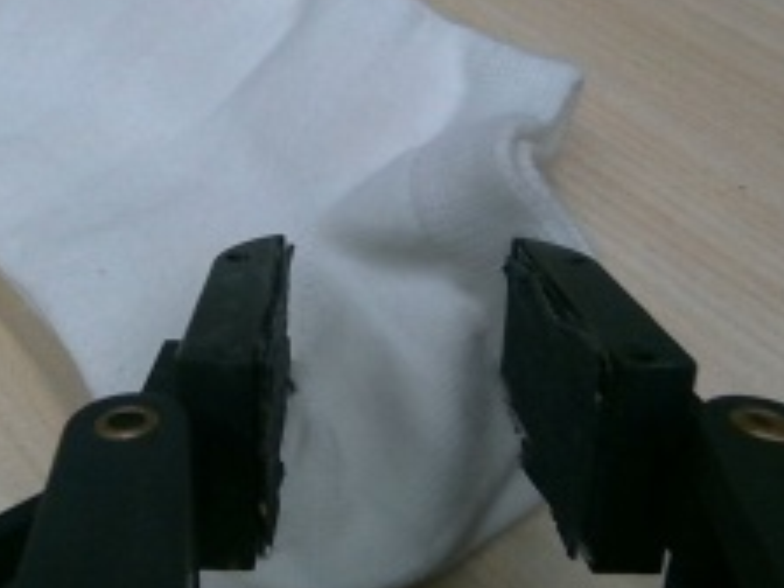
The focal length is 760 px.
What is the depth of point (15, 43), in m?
0.146
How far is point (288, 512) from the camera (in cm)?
9.0
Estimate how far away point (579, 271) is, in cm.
8.4
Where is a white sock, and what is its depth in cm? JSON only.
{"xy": [145, 103], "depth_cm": 13.4}
